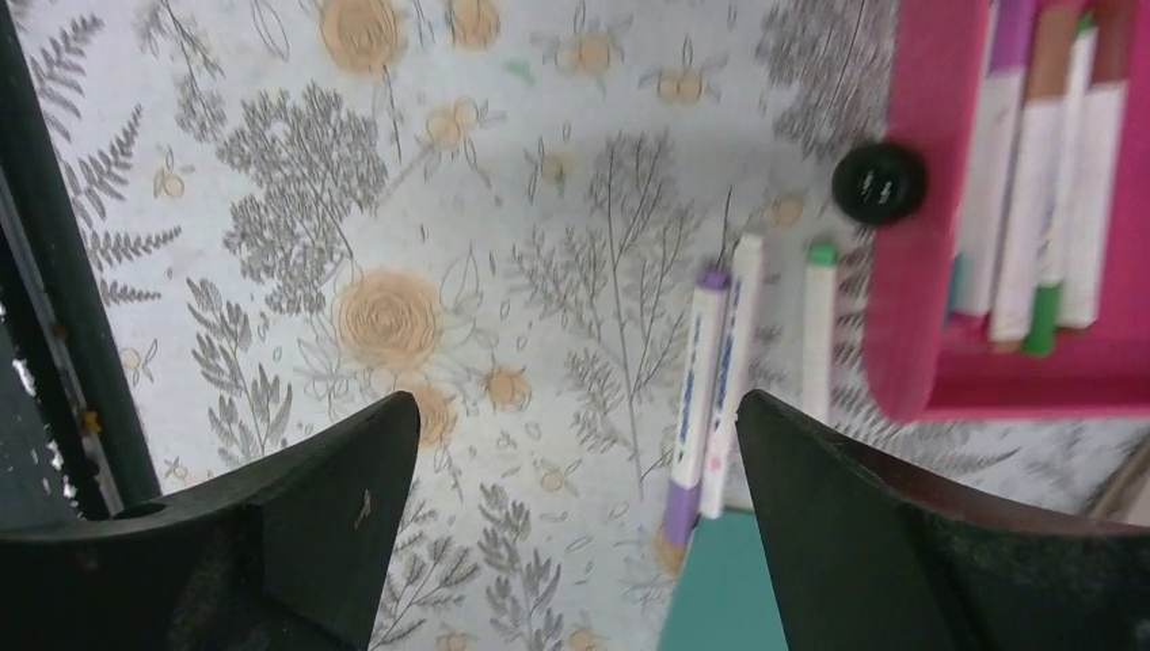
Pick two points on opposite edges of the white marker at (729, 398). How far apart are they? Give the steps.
True size ≈ 12.2 cm
Endpoints: (713, 517), (753, 233)
Size in the image = √((753 − 713)² + (517 − 233)²) = 287 px
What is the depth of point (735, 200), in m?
0.227
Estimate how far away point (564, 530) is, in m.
0.266
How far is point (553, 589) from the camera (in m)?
0.275
